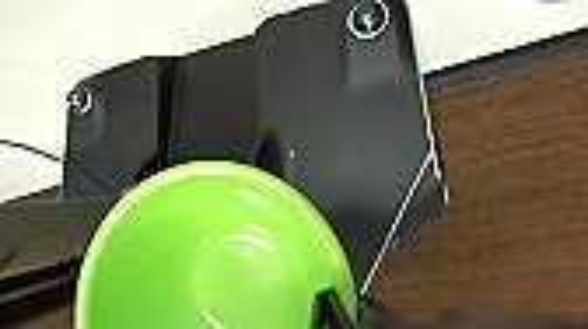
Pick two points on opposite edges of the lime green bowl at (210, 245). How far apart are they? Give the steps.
Physical size ≈ 12.6 cm
Endpoints: (92, 245), (337, 245)
Apparent size = 337 - 92 = 245 px
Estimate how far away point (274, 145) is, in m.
0.453
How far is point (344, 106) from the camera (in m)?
0.431
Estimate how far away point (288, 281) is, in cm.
18.0
